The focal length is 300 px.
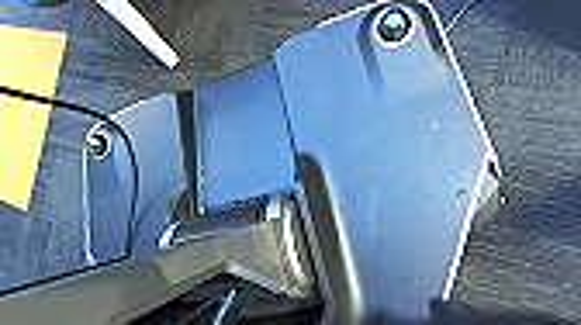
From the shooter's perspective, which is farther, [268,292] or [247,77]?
[247,77]

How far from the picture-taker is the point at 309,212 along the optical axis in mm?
391

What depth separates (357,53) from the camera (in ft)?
1.425

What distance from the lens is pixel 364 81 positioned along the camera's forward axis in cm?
42.4

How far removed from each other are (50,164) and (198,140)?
2.598ft

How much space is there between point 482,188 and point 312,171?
20.8 cm

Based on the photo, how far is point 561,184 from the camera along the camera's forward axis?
547 millimetres

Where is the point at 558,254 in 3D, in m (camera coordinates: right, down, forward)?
(0.500, 0.161, 0.541)

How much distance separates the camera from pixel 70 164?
98.4cm

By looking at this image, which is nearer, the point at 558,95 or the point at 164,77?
the point at 558,95

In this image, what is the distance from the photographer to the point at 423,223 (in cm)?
37.1

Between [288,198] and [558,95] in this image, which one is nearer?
[288,198]

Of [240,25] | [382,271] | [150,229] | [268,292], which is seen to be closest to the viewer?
[268,292]

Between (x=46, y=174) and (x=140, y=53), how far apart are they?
53.6 centimetres

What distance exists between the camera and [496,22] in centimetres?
60.4

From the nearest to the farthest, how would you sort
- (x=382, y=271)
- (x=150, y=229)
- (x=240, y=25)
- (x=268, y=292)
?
(x=268, y=292) → (x=382, y=271) → (x=150, y=229) → (x=240, y=25)

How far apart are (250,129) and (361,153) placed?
19.7cm

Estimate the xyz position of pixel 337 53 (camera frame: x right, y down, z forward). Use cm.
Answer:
(8.1, -16.5, 44.6)

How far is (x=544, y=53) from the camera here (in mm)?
575

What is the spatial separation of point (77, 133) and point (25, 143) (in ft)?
0.756

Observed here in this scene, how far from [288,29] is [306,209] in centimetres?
53.8

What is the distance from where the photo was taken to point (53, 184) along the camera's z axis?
100.8 cm

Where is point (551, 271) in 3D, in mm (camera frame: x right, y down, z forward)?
(489, 193, 544)
